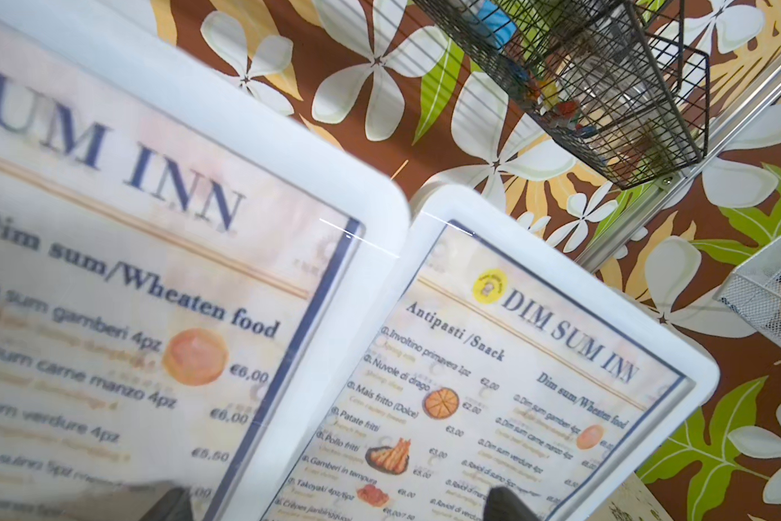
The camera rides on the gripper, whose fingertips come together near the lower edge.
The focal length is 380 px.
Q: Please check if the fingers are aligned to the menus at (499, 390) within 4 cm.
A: No
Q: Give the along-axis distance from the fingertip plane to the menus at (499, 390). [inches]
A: I'd say 2.5 in.
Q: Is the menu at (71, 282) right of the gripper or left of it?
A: Hmm, left.
